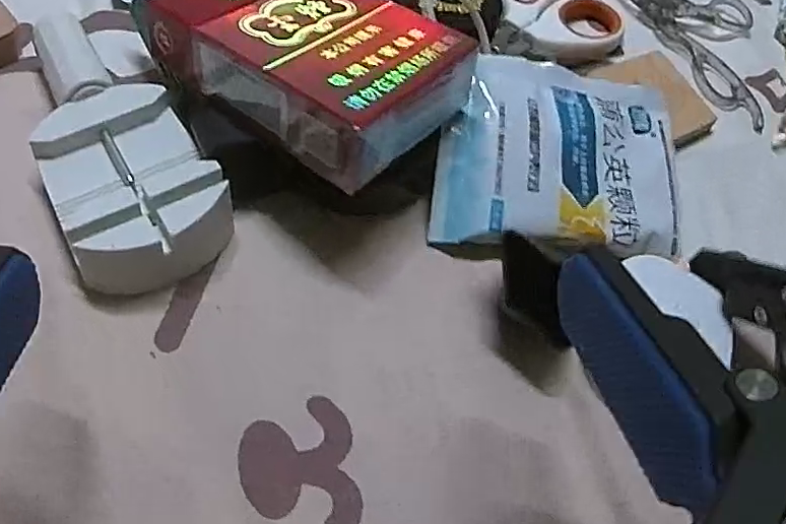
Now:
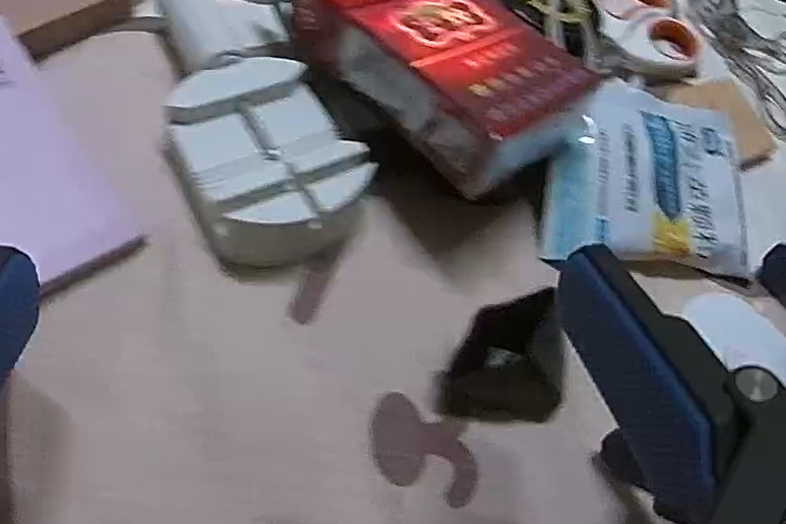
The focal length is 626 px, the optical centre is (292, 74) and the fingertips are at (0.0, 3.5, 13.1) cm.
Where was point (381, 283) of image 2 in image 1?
[255, 303]
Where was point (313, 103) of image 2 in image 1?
[177, 124]
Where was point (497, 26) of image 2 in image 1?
[360, 12]
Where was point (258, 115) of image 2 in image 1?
[116, 142]
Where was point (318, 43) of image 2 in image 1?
[182, 62]
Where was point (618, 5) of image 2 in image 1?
out of view
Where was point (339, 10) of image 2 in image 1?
[189, 26]
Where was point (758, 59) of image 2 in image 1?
[691, 27]
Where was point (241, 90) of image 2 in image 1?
[100, 119]
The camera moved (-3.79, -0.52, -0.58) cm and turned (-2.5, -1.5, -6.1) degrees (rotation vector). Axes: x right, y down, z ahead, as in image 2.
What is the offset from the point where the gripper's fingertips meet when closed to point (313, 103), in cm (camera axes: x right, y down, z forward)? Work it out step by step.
Match in image 1: (177, 124)
Lens distortion: small
With the camera's turn undone = (177, 124) rotated by (2.5, 1.5, 6.1) degrees = (191, 85)
Disparity in x = 191 - 313 = -122 px
Pixels from centre = 191 - 292 = -101 px
Depth = (focal length · move right - pixels from centre · move ahead) / disparity = (626 · (-3.79) - (-101) · (-0.58)) / (-122) = (-2372.54 - 58.58) / (-122) = -2431.12 / (-122) = 19.9 cm
Right of the camera = (x - centre x) · depth / focal length = (313 - 292) · 19.9 / 626 = 0.7 cm
Down from the camera = (y - centre y) · depth / focal length = (103 - 74) · 19.9 / 626 = 0.9 cm
Offset = (right, down, depth) - fingertips = (0.7, 0.9, 19.9) - (0.0, 3.5, 13.1) = (0.7, -2.6, 6.8) cm
Between the fingers? no
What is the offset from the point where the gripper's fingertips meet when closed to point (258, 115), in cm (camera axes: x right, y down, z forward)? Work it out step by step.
Match in image 1: (116, 142)
Lens distortion: small
With the camera's turn undone = (116, 142) rotated by (2.5, 1.5, 6.1) degrees = (129, 96)
Disparity in x = 129 - 258 = -129 px
Pixels from centre = 129 - 292 = -163 px
Depth = (focal length · move right - pixels from centre · move ahead) / disparity = (626 · (-3.79) - (-163) · (-0.58)) / (-129) = (-2372.54 - 94.54) / (-129) = -2467.08 / (-129) = 19.1 cm
Right of the camera = (x - centre x) · depth / focal length = (258 - 292) · 19.1 / 626 = -1.0 cm
Down from the camera = (y - centre y) · depth / focal length = (115 - 74) · 19.1 / 626 = 1.3 cm
Offset = (right, down, depth) - fingertips = (-1.0, 1.3, 19.1) - (0.0, 3.5, 13.1) = (-1.0, -2.2, 6.0) cm
Between the fingers? no
